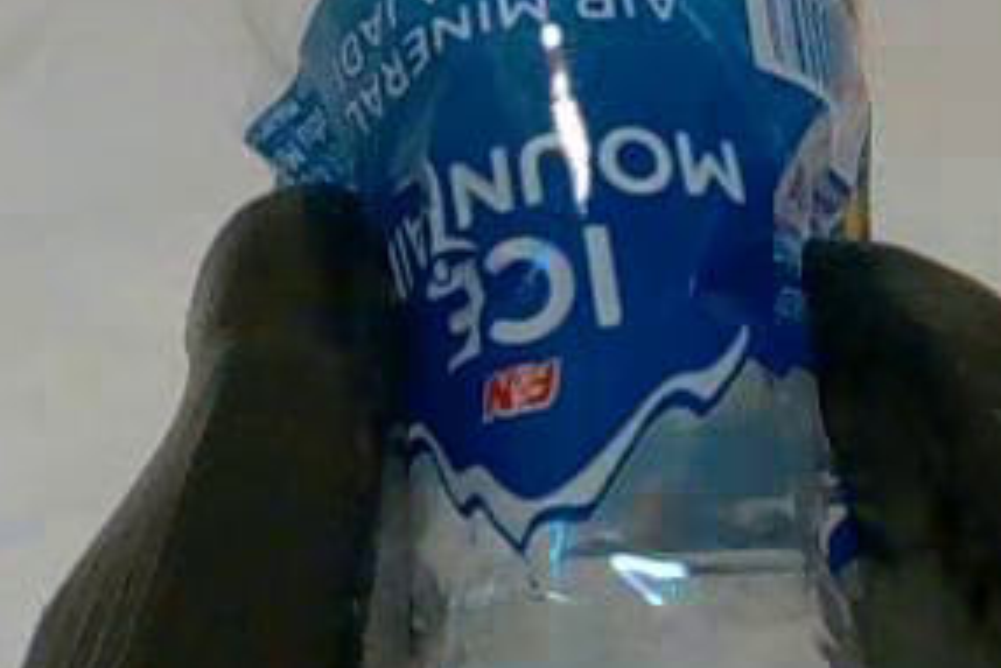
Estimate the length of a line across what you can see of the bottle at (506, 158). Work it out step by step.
Actual size ~ 4.3 cm
Opposite edges: (285, 176), (865, 131)
Apparent size = sqrt((865 - 285)**2 + (176 - 131)**2) = 582 px
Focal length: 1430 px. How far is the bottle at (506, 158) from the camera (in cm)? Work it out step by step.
Depth = focal length * actual size / apparent size = 1430 * 4.3 / 582 = 10.6 cm
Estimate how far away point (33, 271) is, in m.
0.378
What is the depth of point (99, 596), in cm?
6.6
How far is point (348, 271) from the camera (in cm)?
8.9
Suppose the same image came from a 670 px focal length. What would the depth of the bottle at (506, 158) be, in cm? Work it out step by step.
Depth = focal length * actual size / apparent size = 670 * 4.3 / 582 = 5.0 cm
